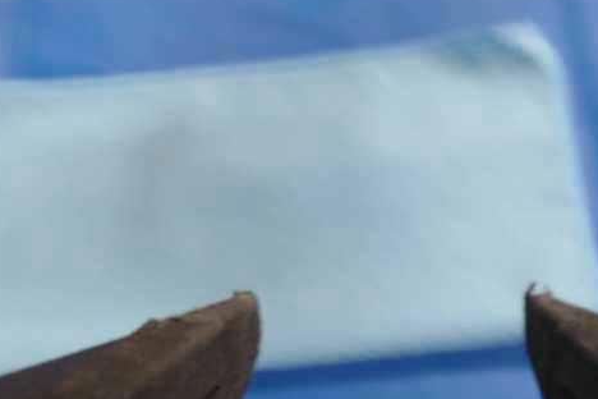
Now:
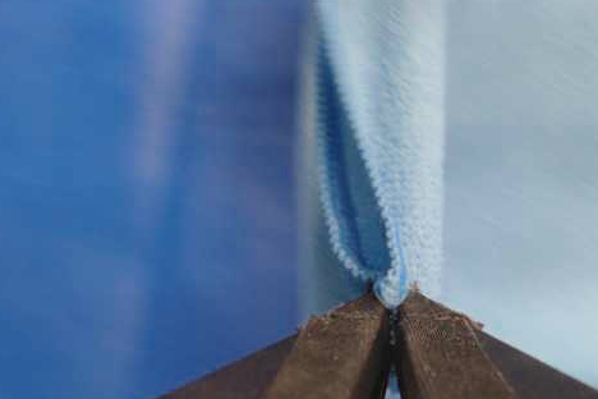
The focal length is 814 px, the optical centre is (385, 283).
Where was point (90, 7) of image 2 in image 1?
out of view
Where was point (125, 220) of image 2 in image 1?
out of view
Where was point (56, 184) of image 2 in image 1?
out of view
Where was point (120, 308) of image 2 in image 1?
out of view
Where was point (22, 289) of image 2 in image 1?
out of view
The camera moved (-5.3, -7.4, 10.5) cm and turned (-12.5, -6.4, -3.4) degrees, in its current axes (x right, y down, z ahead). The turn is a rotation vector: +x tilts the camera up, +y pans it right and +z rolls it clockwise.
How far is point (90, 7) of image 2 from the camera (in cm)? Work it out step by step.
In image 1: out of view, so can't triangulate
Depth by eye ~ 28.8 cm
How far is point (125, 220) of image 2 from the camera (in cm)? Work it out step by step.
In image 1: out of view, so can't triangulate
Depth by eye ~ 26.2 cm
